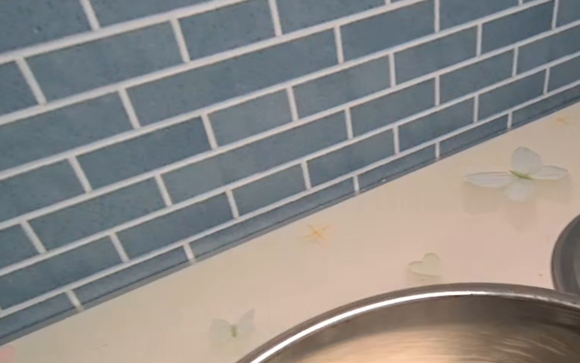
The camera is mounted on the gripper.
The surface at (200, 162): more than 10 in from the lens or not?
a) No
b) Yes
b
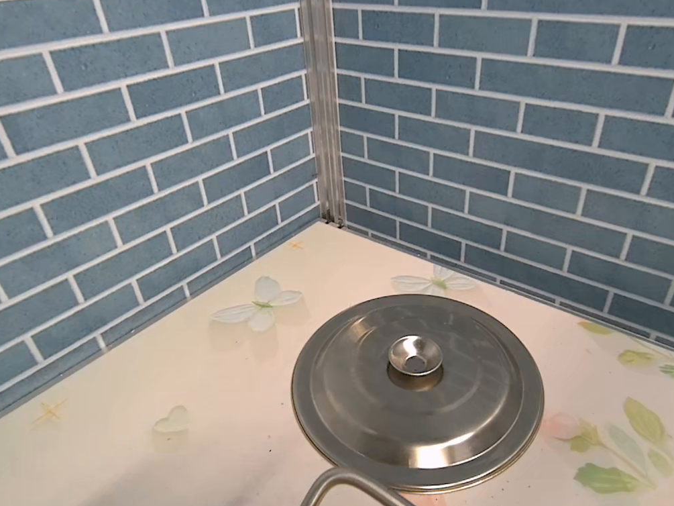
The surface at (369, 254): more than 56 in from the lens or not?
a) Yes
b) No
b
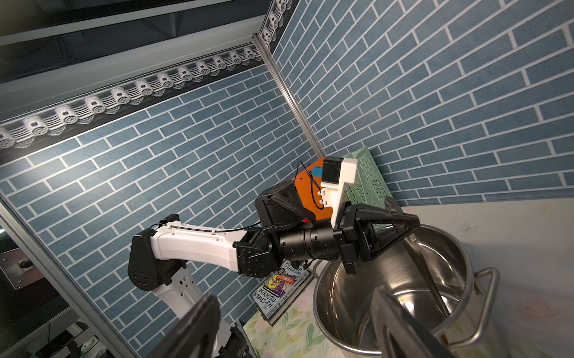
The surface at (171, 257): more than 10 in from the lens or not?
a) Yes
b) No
a
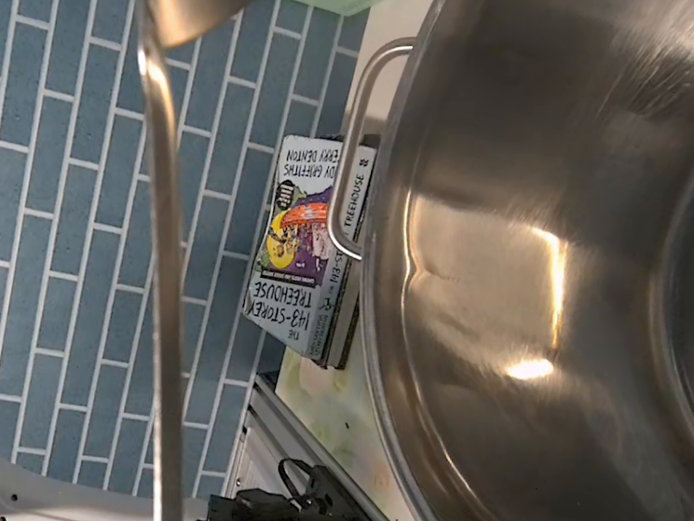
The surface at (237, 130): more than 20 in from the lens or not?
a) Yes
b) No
a
